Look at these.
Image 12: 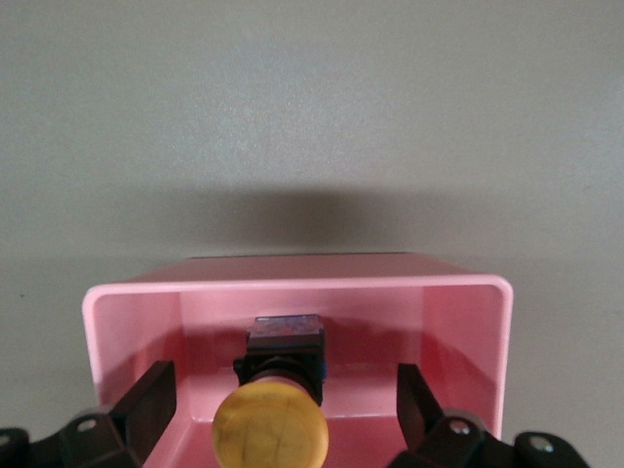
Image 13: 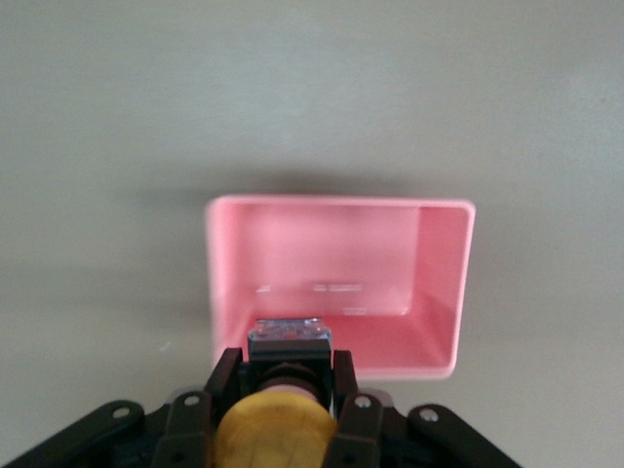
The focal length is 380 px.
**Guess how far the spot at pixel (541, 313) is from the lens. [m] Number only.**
0.301

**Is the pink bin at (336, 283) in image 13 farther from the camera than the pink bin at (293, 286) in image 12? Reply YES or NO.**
YES

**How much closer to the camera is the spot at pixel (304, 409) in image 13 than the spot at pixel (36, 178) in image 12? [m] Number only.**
0.074

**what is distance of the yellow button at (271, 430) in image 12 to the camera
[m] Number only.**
0.119

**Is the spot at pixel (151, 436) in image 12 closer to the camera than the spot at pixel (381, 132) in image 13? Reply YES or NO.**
YES

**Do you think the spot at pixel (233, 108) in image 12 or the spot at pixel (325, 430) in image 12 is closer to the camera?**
spot at pixel (325, 430) in image 12

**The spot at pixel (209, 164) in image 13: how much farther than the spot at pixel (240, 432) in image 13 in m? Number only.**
0.151

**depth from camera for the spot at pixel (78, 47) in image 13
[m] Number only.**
0.240

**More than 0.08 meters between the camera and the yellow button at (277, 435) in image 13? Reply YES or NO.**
YES

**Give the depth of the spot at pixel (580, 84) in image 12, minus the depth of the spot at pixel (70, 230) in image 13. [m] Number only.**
-0.077

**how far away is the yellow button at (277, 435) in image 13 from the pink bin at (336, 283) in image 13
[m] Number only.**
0.181

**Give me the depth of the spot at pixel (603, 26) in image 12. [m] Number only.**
0.185

